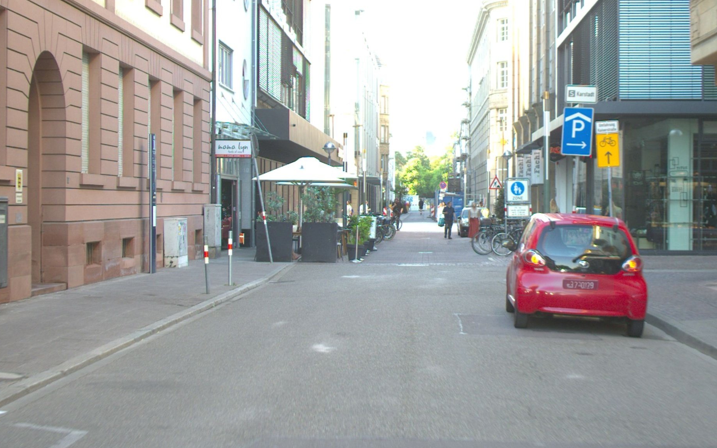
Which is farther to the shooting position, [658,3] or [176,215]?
[658,3]

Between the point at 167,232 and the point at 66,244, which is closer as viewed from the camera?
the point at 66,244

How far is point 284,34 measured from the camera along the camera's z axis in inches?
1929

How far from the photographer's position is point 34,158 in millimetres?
19232

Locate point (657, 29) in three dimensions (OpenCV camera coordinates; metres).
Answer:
(8.13, -5.26, 36.22)

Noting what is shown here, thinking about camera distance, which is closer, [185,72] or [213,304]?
[213,304]

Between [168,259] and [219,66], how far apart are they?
27.1 feet

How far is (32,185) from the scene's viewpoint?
1907cm

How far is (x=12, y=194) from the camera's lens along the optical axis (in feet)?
59.8

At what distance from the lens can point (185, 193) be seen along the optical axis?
3086 cm

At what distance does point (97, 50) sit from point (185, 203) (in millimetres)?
8538

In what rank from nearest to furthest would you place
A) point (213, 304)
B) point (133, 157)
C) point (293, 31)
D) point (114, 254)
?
point (213, 304), point (114, 254), point (133, 157), point (293, 31)

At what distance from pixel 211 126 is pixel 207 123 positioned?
13 centimetres

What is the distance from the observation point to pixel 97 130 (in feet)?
77.9

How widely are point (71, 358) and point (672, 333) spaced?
7.91 m

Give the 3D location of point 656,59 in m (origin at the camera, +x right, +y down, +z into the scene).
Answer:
(8.09, -4.44, 36.18)

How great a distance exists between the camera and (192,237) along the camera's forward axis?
29776 millimetres

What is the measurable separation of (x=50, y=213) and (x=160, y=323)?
5082 millimetres

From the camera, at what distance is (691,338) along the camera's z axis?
16071 mm

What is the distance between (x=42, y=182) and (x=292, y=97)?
30453mm

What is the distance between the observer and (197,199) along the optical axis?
106ft

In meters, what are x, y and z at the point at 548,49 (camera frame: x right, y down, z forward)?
(9.23, -8.46, 64.88)

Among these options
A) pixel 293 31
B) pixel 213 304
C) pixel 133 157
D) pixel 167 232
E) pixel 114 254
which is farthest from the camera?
pixel 293 31
